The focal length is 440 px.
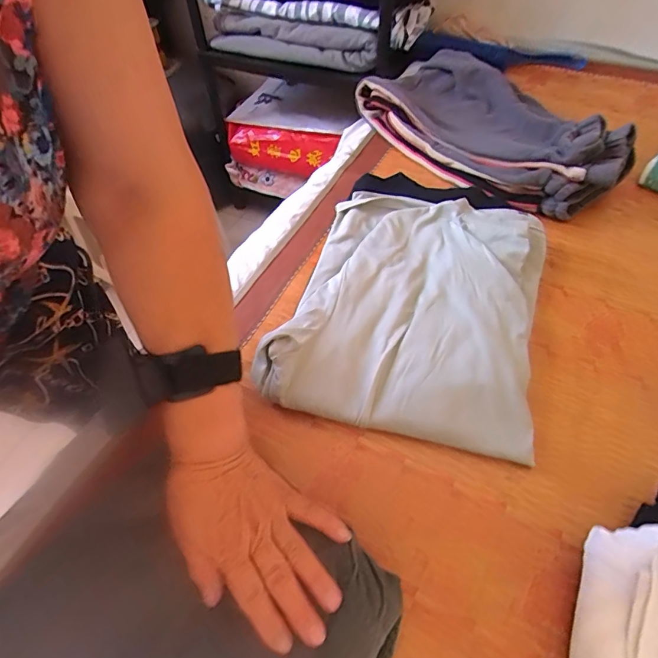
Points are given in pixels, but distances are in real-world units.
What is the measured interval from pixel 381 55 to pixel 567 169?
1.692 ft

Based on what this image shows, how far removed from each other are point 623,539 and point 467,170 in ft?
1.640

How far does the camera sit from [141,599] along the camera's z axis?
32.8 centimetres

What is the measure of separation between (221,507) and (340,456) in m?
0.135

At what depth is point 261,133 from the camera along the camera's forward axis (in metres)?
1.180

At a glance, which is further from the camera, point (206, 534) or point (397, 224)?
point (397, 224)

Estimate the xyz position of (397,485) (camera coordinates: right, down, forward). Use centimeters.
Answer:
(6.4, 14.7, 41.3)

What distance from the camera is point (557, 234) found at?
1.937 feet

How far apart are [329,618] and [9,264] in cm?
30.5

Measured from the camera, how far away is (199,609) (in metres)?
0.326

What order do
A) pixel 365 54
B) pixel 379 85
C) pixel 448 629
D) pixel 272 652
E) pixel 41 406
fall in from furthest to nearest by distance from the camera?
pixel 365 54 > pixel 379 85 > pixel 41 406 > pixel 448 629 > pixel 272 652

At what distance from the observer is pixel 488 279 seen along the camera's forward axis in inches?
19.71

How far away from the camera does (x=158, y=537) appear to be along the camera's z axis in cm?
34.6

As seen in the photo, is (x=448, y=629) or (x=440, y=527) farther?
(x=440, y=527)

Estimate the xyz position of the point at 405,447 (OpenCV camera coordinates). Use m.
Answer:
(0.076, 0.117, 0.435)

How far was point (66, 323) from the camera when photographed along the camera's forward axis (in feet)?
1.505

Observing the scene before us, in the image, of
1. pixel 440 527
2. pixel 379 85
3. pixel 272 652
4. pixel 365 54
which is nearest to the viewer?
pixel 272 652

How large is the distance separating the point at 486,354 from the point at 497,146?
41.4 centimetres

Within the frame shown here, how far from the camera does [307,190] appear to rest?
0.689 meters

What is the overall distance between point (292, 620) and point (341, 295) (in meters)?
0.311

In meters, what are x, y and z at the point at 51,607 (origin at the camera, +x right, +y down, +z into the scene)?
(-0.200, 0.201, 0.317)

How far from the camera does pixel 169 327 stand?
30.3 centimetres
